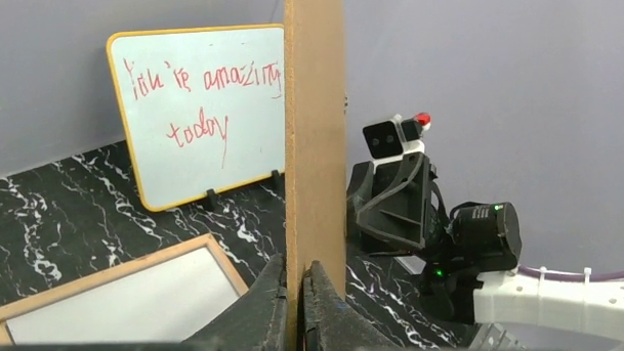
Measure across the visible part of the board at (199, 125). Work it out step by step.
Real span ~ 27.8 cm
Edges: (194, 30), (203, 197)
Apparent span = sqrt((203 - 194)**2 + (197 - 30)**2) = 167 px
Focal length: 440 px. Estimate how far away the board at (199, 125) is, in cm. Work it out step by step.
Distance from the camera = focal length * real span / apparent span = 440 * 27.8 / 167 = 73.2 cm
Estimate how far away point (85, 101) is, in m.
0.707
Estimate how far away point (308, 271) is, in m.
0.129
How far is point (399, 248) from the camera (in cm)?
41.2
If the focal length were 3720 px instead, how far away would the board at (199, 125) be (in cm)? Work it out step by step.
Distance from the camera = focal length * real span / apparent span = 3720 * 27.8 / 167 = 619.3 cm
